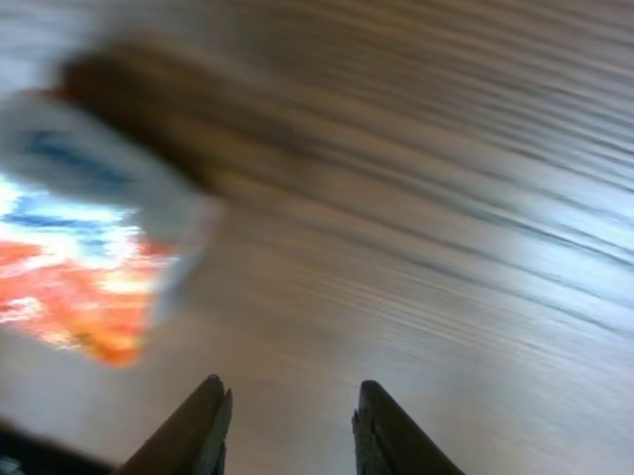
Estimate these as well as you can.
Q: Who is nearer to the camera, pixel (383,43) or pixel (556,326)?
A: pixel (383,43)
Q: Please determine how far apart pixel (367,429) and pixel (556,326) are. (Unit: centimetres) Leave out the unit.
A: 6.5
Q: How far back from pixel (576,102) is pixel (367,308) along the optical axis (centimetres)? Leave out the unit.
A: 5.2
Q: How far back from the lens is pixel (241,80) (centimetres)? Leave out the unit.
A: 9.2
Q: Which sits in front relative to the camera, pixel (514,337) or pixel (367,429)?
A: pixel (367,429)
